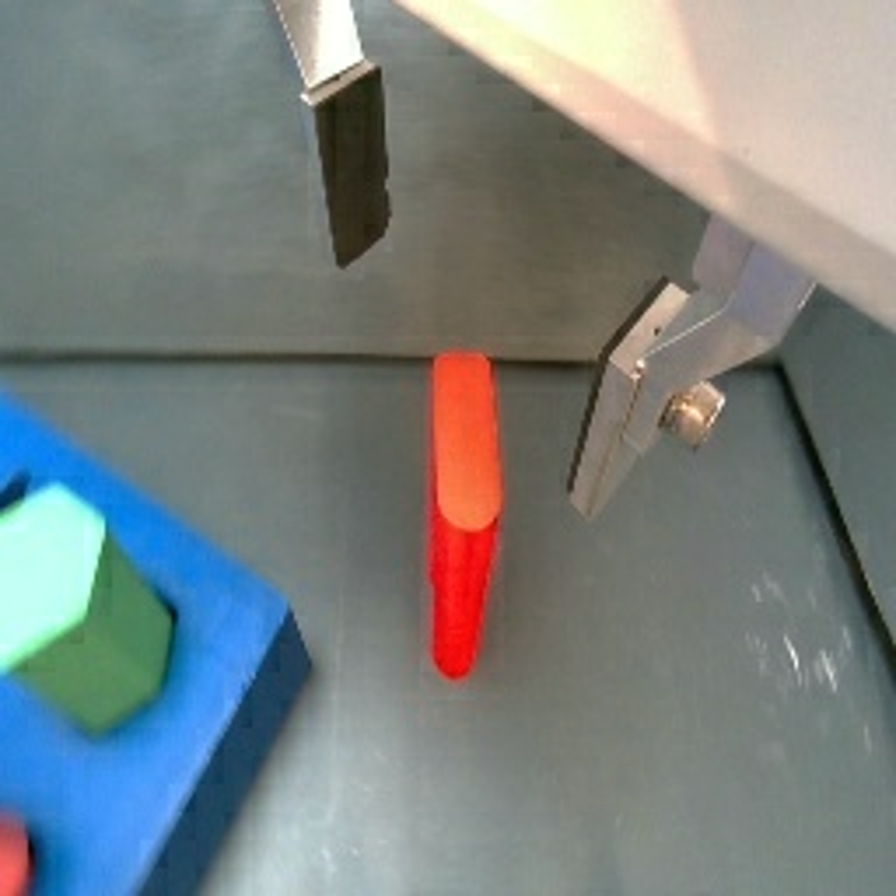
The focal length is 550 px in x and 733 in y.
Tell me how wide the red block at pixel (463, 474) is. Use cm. Roughly 2.0cm
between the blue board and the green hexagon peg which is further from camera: The blue board
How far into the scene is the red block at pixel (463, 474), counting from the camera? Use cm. Roughly 16.8cm
